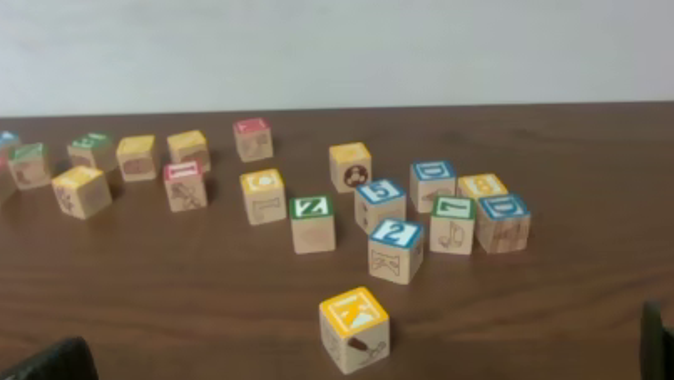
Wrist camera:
The camera's distance to point (144, 277) comes out to 0.39 m.
The distance between the lens and point (119, 240) is 0.43 m.
Looking through the camera, point (410, 30) is about 0.57 m away.
The range from the camera to point (449, 179) is 0.42 m.
